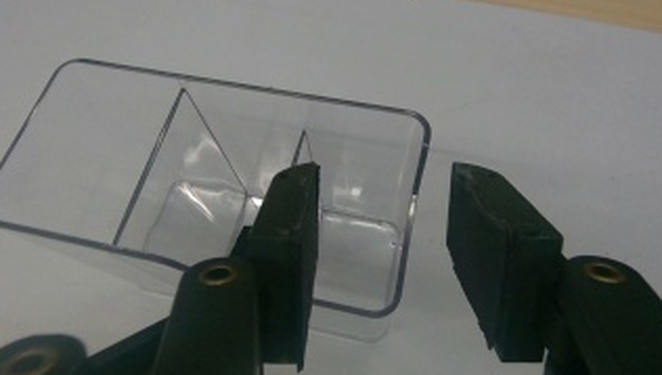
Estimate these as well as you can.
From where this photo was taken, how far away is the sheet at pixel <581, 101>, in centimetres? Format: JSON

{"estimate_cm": 25.2}

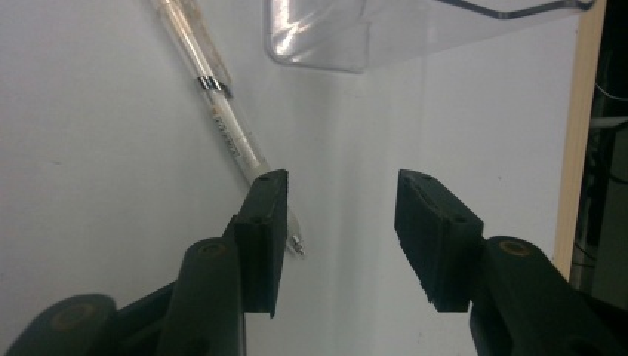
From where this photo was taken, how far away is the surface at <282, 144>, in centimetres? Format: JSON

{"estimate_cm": 15.8}

